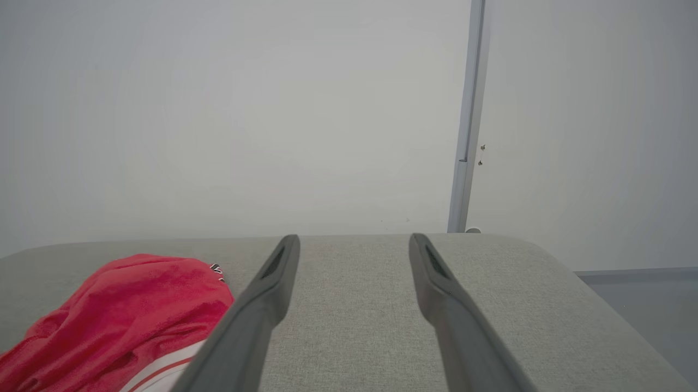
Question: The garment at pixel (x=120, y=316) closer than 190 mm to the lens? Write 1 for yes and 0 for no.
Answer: 0

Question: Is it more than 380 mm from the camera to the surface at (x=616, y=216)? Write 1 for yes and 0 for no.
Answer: 1

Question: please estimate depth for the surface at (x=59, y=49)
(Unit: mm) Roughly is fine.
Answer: 534 mm

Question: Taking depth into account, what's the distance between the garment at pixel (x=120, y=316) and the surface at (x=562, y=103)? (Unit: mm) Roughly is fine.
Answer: 888 mm

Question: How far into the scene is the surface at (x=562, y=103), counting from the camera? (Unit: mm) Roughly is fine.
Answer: 634 mm

